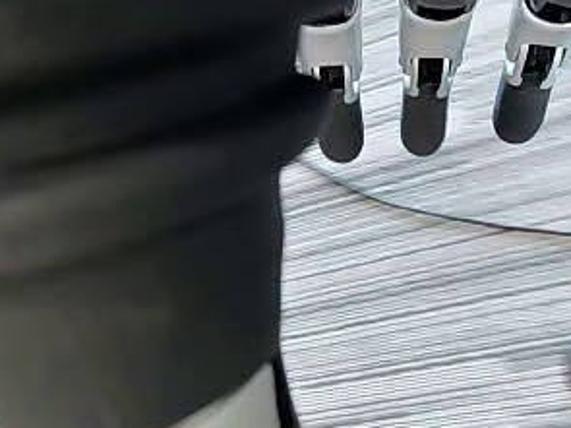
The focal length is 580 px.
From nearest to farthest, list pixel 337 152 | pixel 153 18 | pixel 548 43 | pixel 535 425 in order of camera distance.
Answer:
1. pixel 153 18
2. pixel 548 43
3. pixel 337 152
4. pixel 535 425

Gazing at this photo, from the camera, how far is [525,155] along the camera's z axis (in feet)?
1.718

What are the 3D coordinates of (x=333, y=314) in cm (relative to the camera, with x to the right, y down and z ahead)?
(5.1, 10.4, 60.5)

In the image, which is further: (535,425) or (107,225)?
(535,425)

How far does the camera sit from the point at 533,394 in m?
0.503

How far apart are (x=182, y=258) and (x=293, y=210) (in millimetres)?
585

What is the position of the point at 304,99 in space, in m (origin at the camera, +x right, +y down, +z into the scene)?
(0.002, -0.013, 0.064)

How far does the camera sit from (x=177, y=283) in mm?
58

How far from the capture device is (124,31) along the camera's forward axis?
4.9 cm

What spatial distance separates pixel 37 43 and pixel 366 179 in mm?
564

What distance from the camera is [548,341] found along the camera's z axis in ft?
1.640

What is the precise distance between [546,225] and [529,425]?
0.179 m

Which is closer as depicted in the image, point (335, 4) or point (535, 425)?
point (335, 4)

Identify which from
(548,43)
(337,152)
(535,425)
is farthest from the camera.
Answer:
(535,425)

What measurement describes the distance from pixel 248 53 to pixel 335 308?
0.562 meters

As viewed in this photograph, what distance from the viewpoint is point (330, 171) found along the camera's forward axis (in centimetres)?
62.5

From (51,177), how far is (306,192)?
0.584 meters

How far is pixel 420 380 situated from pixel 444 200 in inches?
6.87

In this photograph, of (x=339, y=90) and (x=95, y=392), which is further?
(x=339, y=90)

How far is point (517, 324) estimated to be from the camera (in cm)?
51.5

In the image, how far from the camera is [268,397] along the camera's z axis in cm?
7.1

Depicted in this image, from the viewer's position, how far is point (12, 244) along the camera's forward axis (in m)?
0.053

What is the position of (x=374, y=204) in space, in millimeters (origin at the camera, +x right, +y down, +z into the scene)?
(92, -10, 595)
